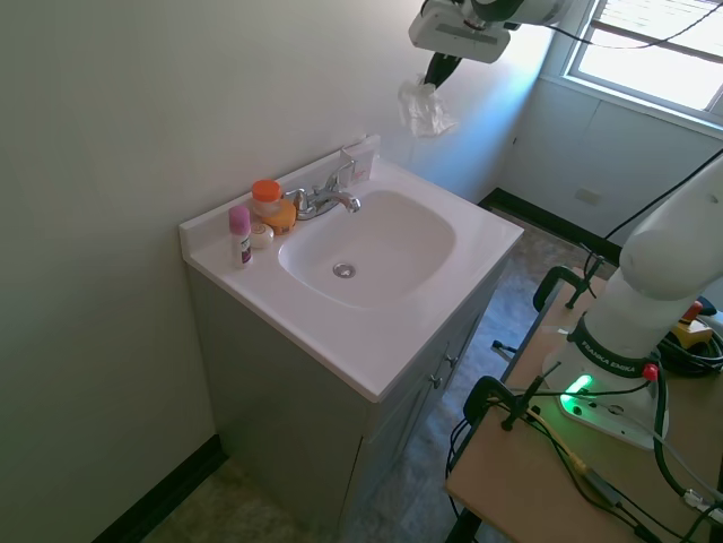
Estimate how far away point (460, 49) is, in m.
0.84
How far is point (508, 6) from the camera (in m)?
0.63
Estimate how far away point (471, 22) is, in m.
0.77
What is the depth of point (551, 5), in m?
0.67
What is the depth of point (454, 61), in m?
0.87
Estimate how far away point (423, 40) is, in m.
0.80
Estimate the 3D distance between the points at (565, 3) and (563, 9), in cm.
0.9
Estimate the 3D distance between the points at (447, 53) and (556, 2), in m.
0.22
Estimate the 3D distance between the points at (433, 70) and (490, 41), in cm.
11.7
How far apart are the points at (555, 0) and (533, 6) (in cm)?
4.2
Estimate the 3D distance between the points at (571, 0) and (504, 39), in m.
0.17
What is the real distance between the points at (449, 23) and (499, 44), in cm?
12.9
